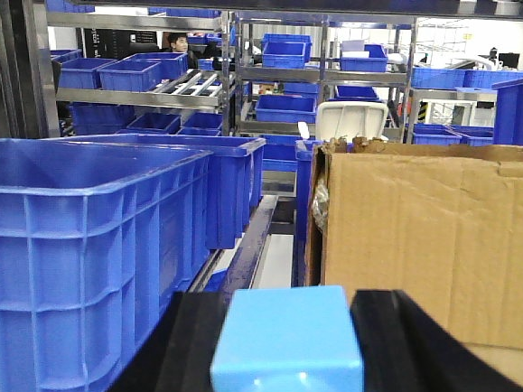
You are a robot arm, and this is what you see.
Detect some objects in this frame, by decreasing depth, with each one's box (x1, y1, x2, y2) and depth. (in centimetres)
1. white plastic chair: [315, 101, 388, 142]; 238.6 cm
2. large blue plastic bin: [88, 135, 266, 248]; 69.8 cm

